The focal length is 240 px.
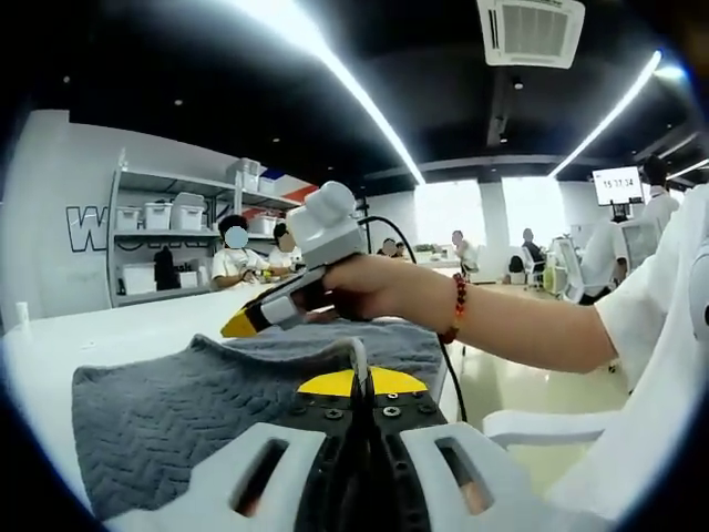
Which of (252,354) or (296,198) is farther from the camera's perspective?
(296,198)

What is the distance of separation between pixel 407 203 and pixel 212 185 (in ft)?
14.46

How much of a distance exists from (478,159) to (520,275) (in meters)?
2.69

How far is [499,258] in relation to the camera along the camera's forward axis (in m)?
4.83

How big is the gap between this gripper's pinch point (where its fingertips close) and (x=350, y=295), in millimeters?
113

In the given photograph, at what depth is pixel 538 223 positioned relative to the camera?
4.42 m

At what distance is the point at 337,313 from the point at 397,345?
0.11 m

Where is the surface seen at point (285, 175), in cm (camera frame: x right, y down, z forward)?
(-136.9, -168.7, 402.4)

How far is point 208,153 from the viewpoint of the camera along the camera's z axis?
254.7 cm

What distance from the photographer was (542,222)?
4.38 metres

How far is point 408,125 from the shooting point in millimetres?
3095

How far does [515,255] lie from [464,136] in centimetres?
291.1

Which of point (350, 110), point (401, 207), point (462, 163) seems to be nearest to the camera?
point (350, 110)

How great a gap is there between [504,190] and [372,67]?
14.875ft

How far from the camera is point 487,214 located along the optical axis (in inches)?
193.77

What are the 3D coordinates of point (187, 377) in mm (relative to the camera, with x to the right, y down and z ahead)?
(-192, 126, 190)

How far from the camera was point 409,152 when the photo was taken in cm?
397.4

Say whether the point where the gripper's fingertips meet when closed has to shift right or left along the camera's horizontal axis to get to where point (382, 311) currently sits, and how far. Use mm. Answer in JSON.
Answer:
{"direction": "right", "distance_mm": 27}

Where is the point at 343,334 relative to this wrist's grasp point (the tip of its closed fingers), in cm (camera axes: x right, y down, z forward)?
(-2.2, 6.4, 25.7)

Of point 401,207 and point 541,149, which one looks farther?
point 401,207

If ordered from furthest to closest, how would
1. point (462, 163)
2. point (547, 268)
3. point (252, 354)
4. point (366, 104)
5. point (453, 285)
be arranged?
point (462, 163) > point (547, 268) > point (366, 104) > point (252, 354) > point (453, 285)

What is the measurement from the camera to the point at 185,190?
201.9 centimetres

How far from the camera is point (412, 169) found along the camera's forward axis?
13.865 feet

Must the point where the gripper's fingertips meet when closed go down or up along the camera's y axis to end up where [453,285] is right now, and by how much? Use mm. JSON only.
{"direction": "up", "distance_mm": 32}

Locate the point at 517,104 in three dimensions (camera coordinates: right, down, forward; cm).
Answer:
(221.1, -223.0, 209.0)

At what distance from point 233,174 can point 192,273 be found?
134.1cm

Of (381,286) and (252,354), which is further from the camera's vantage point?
(252,354)
